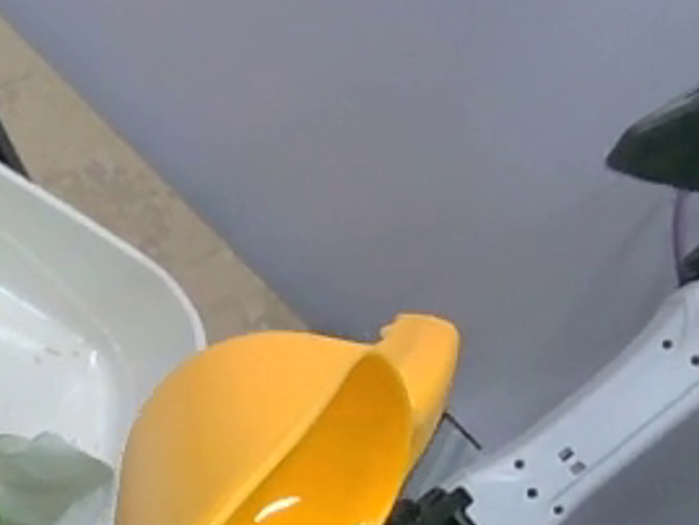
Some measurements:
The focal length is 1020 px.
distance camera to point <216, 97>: 89.4 centimeters
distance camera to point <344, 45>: 84.2 centimeters
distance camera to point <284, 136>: 88.5 centimeters
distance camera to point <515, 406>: 90.9 centimeters
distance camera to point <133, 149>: 89.3 centimeters
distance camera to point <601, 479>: 60.7 centimeters
